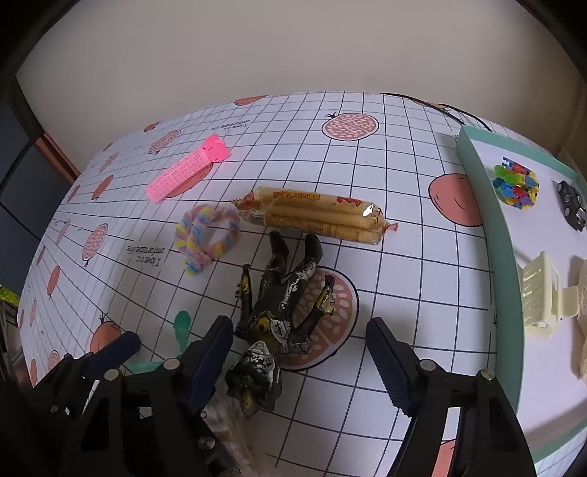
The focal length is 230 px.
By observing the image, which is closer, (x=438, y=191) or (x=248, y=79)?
(x=438, y=191)

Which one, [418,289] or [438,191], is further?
[438,191]

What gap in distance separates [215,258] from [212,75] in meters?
0.436

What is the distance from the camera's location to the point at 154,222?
20.4 cm

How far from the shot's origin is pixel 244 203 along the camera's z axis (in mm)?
137

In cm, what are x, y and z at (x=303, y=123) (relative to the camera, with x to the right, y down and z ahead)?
(0.6, -16.2, 23.7)

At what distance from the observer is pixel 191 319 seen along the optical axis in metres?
0.145

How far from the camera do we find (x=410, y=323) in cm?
11.8

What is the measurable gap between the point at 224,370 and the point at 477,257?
0.188 m

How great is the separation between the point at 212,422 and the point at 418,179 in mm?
224

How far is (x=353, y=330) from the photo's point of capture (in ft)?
0.405

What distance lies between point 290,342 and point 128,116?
75.6cm

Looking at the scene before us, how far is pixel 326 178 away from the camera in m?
0.183

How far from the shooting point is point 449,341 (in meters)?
0.107

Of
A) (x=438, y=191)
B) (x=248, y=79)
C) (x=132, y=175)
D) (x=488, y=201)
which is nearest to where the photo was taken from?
(x=488, y=201)

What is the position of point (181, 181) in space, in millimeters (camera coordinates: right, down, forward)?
(-129, -86, 216)

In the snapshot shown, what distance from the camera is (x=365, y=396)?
0.104m
